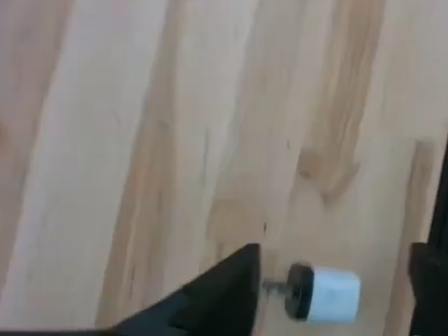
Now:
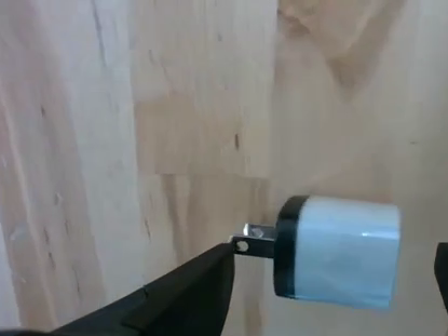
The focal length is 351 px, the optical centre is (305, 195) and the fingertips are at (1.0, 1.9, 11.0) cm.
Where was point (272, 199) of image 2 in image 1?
[279, 263]
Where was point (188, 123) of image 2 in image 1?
[240, 215]
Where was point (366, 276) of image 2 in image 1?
[342, 307]
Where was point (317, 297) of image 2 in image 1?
[320, 318]
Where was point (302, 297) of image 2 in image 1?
[312, 319]
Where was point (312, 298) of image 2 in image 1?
[318, 319]
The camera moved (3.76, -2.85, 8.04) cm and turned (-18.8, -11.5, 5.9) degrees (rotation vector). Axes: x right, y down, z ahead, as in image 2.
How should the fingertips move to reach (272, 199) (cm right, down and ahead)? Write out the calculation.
Match in image 1: (279, 263)
Lens distortion: small
Corrected for the turn = (279, 263) rotated by (18.8, 11.5, -5.9) degrees = (351, 145)
Disparity in x = 351 - 272 = 79 px
Pixels from centre = 351 - 305 = 46 px
Depth = (focal length * move right - pixels from centre * move ahead) / disparity = (351 * 3.76 - 46 * 8.04) / 79 = (1319.76 - 369.84) / 79 = 949.92 / 79 = 12.0 cm
Right of the camera = (x - centre x) * depth / focal length = (272 - 305) * 12.0 / 351 = -1.1 cm
Down from the camera = (y - centre y) * depth / focal length = (199 - 195) * 12.0 / 351 = 0.1 cm
From the fingertips = (right, down, depth) - fingertips = (-1.1, 0.1, 12.0) - (1.0, 1.9, 11.0) = (-2.1, -1.8, 1.0) cm
Between the fingers? no
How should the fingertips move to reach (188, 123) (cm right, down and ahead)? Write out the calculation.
Match in image 1: (240, 215)
Lens distortion: small
Corrected for the turn = (240, 215) rotated by (18.8, 11.5, -5.9) degrees = (307, 101)
Disparity in x = 307 - 188 = 119 px
Pixels from centre = 307 - 305 = 2 px
Depth = (focal length * move right - pixels from centre * move ahead) / disparity = (351 * 3.76 - 2 * 8.04) / 119 = (1319.76 - 16.08) / 119 = 1303.68 / 119 = 11.0 cm
Right of the camera = (x - centre x) * depth / focal length = (188 - 305) * 11.0 / 351 = -3.7 cm
Down from the camera = (y - centre y) * depth / focal length = (123 - 195) * 11.0 / 351 = -2.3 cm
From the fingertips = (right, down, depth) - fingertips = (-3.7, -2.3, 11.0) - (1.0, 1.9, 11.0) = (-4.7, -4.2, 0.0) cm
Between the fingers? no
